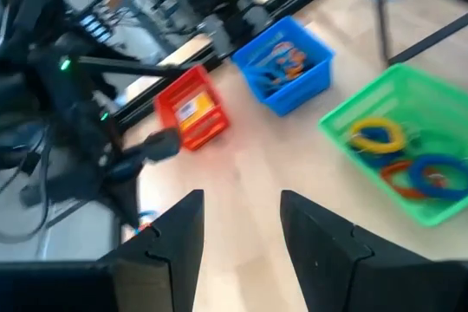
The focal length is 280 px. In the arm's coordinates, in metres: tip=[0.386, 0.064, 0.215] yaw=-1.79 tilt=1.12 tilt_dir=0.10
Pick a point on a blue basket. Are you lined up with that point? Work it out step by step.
Blue basket: pixel (287, 30)
Going straight down, the gripper lands at: (362, 303)
Offset right in the picture ≈ 0.006 m (measured parallel to the ground, though from here the point appears left of the landing spot)
Offset up in the picture ≈ 0.409 m
Picture right, in the arm's axes = (cos(yaw), sin(yaw)) = (cos(-1.79), sin(-1.79)) = (-0.217, -0.976)
Picture up, in the arm's axes = (-sin(yaw), cos(yaw)) = (0.976, -0.217)
Move = offset right · picture right + offset up · picture up = 0.006 · (-0.217, -0.976) + 0.409 · (0.976, -0.217) = (0.398, -0.095) m
New position = tip + move = (0.386, 0.064) + (0.398, -0.095) = (0.784, -0.031) m
Distance to move = √(0.398² + (-0.095)²) = 0.409 m
Lined up (within 0.02 m)? 0.409 ≥ 0.02, so no
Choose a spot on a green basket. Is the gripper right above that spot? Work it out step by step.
Green basket: pixel (408, 96)
Going straight down, the gripper lands at: (362, 303)
Offset right in the picture ≈ 0.111 m
Offset up in the picture ≈ 0.199 m
Picture right, in the arm's axes = (cos(yaw), sin(yaw)) = (cos(-1.79), sin(-1.79)) = (-0.217, -0.976)
Picture up, in the arm's axes = (-sin(yaw), cos(yaw)) = (0.976, -0.217)
Move = offset right · picture right + offset up · picture up = 0.111 · (-0.217, -0.976) + 0.199 · (0.976, -0.217) = (0.170, -0.152) m
New position = tip + move = (0.386, 0.064) + (0.170, -0.152) = (0.556, -0.088) m
Distance to move = √(0.170² + (-0.152)²) = 0.228 m
Lined up (within 0.02 m)? 0.228 ≥ 0.02, so no
